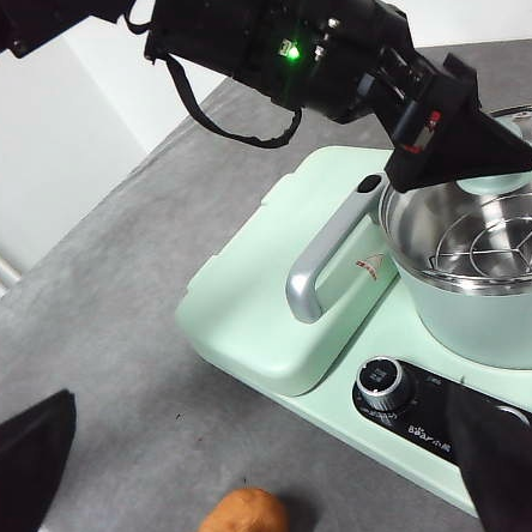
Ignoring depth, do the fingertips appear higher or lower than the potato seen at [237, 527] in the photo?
higher

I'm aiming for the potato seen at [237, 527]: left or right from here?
left

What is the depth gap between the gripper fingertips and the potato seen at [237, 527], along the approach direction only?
183 mm

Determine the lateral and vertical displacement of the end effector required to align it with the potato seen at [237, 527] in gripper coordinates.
left by 17 mm, down by 226 mm

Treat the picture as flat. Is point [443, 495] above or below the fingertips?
below

